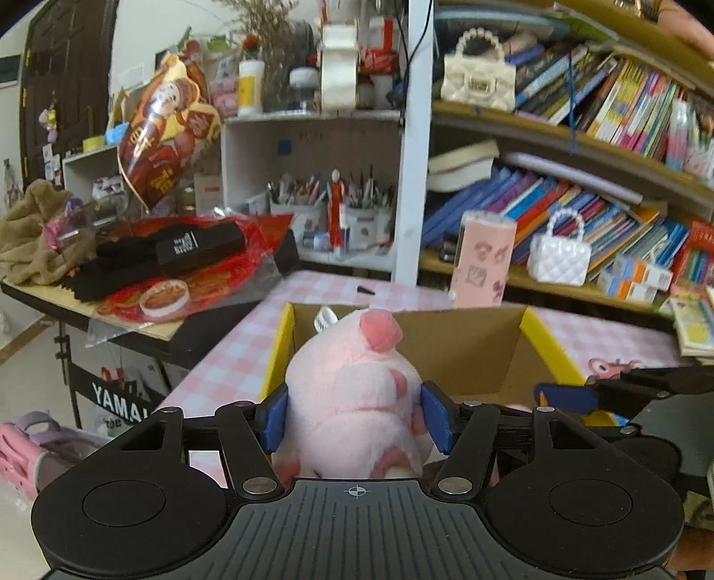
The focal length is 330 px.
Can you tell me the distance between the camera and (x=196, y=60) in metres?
0.543

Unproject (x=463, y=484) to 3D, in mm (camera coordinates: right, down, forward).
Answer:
(21, 36, 59)

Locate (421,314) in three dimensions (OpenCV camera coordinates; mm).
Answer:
(57, 7, 301)

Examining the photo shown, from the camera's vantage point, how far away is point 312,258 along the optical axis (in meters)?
0.699

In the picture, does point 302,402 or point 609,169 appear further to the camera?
point 609,169

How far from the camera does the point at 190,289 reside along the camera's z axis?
47.8cm

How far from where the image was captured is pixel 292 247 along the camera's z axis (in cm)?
64.2

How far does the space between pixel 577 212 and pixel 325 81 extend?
1.626 feet

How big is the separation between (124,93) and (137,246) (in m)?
0.857

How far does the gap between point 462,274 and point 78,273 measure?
0.778 metres

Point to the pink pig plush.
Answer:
(358,393)

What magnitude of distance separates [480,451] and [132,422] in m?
1.034

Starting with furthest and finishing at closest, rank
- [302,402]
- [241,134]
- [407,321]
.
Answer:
[241,134] > [407,321] > [302,402]

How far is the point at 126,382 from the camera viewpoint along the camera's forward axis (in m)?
0.985

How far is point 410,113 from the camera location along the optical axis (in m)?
0.459

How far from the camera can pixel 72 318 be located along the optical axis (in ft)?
1.502

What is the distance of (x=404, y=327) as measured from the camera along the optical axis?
306mm

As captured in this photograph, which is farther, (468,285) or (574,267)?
(574,267)
